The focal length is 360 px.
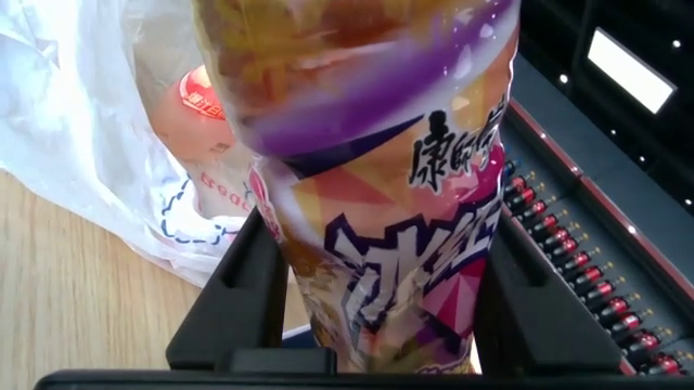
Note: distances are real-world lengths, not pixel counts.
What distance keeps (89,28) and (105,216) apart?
0.114 metres

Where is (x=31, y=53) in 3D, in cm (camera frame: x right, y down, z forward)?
(-15.2, -6.9, 17.2)

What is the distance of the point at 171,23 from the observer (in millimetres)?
285

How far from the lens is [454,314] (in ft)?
0.287

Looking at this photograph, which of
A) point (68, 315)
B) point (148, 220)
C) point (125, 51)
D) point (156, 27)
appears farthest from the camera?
point (156, 27)

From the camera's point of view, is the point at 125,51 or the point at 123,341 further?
the point at 125,51

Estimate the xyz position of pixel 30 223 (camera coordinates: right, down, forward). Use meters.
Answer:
(-0.142, 0.013, 0.159)

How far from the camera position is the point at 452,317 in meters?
0.088

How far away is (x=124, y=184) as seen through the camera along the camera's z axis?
184mm

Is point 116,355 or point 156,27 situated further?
point 156,27

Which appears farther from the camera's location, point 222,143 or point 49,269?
point 222,143

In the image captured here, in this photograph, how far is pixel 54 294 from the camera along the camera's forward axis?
5.93 inches

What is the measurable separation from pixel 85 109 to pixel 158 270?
0.308 ft

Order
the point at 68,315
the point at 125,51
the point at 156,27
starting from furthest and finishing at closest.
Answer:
the point at 156,27
the point at 125,51
the point at 68,315

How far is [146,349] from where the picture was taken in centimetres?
17.0

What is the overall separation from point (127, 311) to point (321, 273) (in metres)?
0.142

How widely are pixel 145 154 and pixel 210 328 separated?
169mm

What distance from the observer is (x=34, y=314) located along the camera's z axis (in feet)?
0.461

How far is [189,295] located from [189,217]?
50 millimetres

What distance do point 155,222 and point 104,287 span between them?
0.127 ft

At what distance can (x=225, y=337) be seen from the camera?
0.069 m

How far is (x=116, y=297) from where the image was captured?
0.172m

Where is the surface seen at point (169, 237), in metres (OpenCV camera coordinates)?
(-0.094, 0.023, 0.189)
